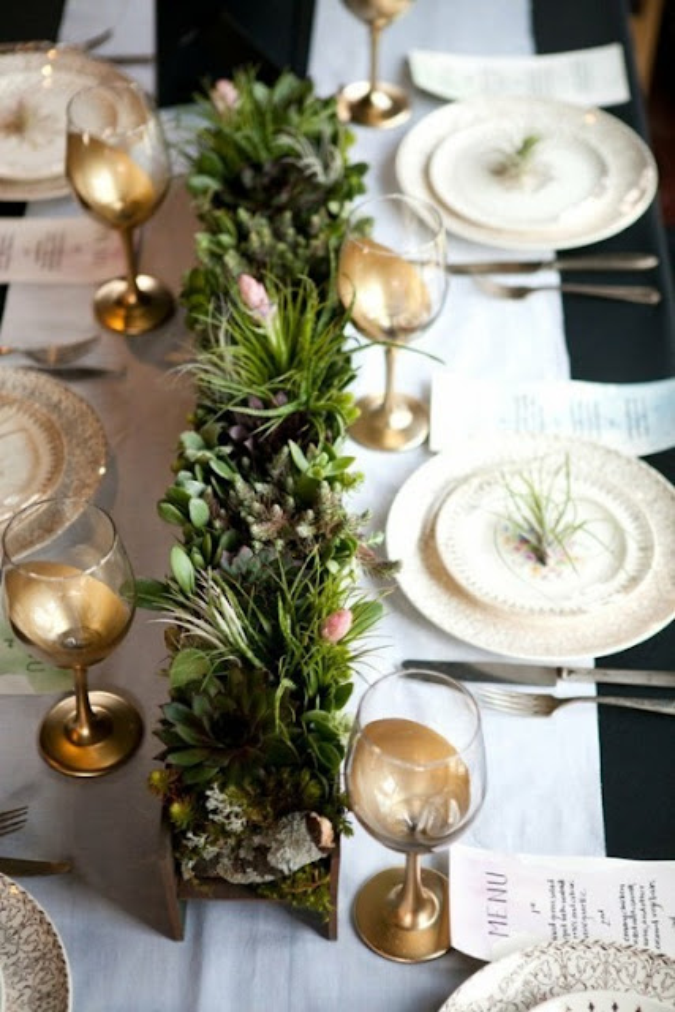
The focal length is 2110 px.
For a 0.4 feet opening, is the gold wine glass at (413, 802) narrow enough? Answer yes or no.
=> yes
Which spans more at its longest, the gold wine glass at (413, 802) or the white dinner plate at (544, 214)?
=> the white dinner plate
How much length does the silver fork at (573, 290) have in feet?
=> 0.6 feet
Please report the distance between the lens and the silver knife at (563, 264). Report lengths in feet.
=> 6.6 feet
Could you tell me how long the white paper menu at (527, 75) is in the real world in feet?
=> 0.8 feet
